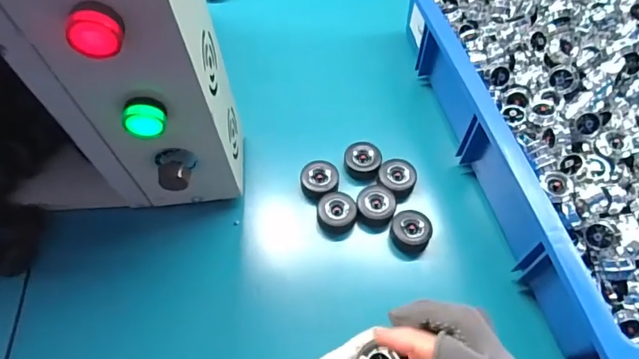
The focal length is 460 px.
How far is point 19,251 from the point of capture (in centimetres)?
41.9

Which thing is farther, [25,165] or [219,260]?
[219,260]

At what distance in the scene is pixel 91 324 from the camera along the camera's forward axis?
433 millimetres

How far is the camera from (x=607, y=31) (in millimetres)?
430

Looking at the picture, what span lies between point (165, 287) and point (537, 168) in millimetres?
381

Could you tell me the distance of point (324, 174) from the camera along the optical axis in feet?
1.489

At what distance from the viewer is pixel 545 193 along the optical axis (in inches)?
14.00

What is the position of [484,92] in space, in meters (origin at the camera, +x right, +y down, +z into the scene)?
(0.147, -0.077, 0.409)

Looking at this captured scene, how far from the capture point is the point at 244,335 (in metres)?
0.532

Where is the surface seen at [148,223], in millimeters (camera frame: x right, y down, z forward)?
(-177, 46, 475)

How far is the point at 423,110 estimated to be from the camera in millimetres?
555

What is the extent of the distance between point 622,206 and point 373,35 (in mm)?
539

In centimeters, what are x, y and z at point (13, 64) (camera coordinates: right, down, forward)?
(-18.7, -7.1, 28.1)

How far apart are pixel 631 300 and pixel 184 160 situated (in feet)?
1.166

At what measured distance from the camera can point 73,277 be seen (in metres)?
0.423

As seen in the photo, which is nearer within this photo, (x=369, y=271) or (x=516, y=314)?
(x=516, y=314)

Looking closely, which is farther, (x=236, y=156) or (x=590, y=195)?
(x=236, y=156)

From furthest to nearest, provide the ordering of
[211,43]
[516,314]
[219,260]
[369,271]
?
[369,271] > [219,260] > [516,314] > [211,43]

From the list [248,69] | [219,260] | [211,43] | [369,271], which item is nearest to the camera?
[211,43]

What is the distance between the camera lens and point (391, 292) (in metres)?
0.581

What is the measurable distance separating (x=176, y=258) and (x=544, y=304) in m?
0.362

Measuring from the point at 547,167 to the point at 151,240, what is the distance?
1.253 feet

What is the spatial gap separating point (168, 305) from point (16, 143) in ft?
0.706
